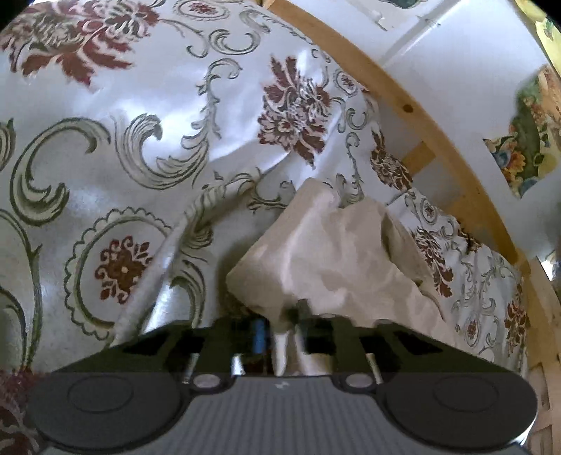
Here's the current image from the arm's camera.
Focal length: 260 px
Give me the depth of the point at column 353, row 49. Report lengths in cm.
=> Approx. 41.7 cm.
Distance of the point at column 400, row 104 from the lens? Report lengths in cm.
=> Approx. 46.2 cm.
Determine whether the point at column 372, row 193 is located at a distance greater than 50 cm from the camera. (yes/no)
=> No.
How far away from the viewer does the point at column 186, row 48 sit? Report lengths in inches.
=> Approx. 7.3 in.
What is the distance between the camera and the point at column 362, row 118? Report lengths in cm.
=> Approx. 44.3 cm.
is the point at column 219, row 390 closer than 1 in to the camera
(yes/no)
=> No.
